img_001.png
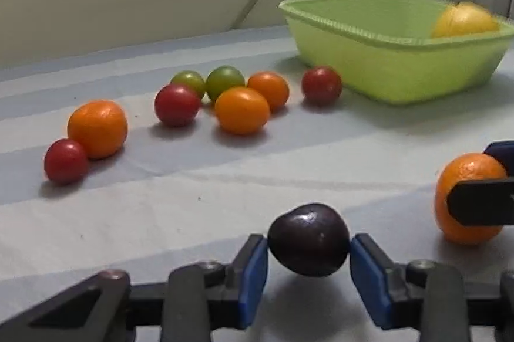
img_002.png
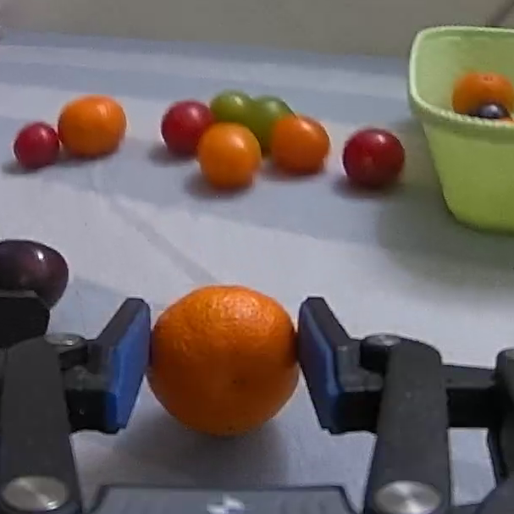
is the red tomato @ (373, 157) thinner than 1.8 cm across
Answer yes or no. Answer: no
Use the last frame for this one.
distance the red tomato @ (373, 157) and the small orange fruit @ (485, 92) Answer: 9.3 cm
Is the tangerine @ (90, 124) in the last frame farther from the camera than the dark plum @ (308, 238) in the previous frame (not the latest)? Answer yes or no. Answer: yes
